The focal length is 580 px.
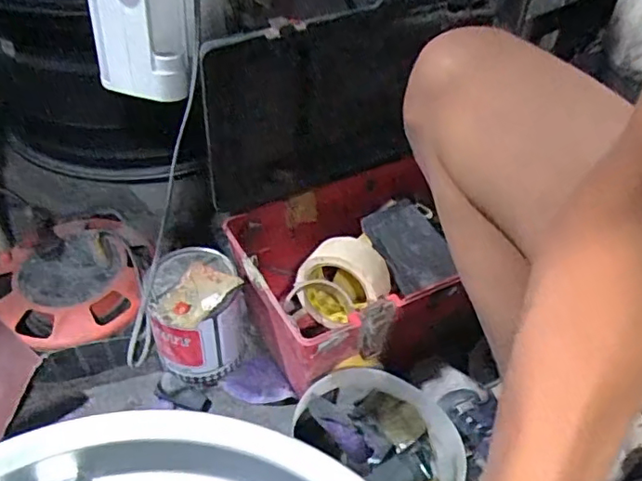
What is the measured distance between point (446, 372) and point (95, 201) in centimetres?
58.6

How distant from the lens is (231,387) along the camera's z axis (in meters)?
0.664

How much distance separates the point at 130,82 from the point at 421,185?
0.371 meters

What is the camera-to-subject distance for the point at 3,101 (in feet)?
2.940

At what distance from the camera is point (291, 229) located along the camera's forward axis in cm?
70.8

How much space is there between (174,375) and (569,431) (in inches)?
18.73

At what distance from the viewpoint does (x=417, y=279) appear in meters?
0.660

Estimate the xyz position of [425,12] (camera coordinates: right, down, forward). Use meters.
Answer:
(0.115, -0.251, 0.644)

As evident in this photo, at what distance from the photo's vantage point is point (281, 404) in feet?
2.146

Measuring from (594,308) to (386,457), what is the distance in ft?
1.220

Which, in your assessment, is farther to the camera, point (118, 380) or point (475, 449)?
point (118, 380)

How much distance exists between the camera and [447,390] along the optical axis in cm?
64.2

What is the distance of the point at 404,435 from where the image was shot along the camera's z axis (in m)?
0.619

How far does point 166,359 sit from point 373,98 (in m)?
0.383

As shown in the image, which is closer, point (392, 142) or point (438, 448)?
point (438, 448)

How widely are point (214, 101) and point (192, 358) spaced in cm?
27.9

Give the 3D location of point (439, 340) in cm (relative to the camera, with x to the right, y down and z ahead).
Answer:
(14.2, 11.9, 70.0)

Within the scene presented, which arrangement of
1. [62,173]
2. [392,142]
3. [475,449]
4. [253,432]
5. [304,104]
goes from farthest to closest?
[62,173] → [392,142] → [304,104] → [475,449] → [253,432]

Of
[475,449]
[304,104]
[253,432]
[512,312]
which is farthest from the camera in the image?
[304,104]

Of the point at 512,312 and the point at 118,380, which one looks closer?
the point at 512,312

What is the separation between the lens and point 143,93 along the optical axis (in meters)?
0.553

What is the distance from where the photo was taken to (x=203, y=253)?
0.642 meters

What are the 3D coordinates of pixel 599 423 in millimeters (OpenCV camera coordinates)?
(132, 87, 283)
